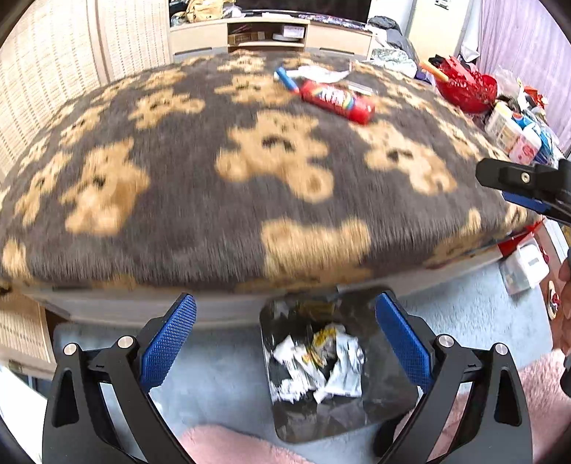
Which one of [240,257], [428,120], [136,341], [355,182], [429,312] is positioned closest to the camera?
[136,341]

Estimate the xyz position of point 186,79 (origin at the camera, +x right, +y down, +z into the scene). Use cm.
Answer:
(-17.7, -27.0, 30.7)

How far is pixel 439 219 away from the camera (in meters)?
0.170

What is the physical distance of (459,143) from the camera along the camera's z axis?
26.1 centimetres

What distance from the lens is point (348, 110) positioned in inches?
9.15

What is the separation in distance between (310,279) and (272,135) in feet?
0.455

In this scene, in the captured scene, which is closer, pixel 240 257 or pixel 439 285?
pixel 240 257

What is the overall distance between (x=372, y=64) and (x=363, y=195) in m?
0.556

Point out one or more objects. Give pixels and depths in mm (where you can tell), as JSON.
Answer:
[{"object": "bear-print blanket", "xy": [250, 185], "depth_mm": 168}, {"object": "crumpled wrappers", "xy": [320, 366], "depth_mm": 375}, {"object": "bin", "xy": [383, 403]}]

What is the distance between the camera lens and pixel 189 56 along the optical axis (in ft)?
3.475

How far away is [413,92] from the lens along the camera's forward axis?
0.377 meters

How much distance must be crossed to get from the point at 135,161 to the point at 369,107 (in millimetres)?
264

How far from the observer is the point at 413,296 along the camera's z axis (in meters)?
0.539

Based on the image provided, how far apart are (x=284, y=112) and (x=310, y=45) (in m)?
1.431

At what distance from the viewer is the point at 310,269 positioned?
160 mm

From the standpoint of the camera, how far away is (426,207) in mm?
175

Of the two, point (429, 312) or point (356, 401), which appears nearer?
point (356, 401)

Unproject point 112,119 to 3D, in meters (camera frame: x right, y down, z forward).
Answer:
(-0.258, -0.167, 0.232)
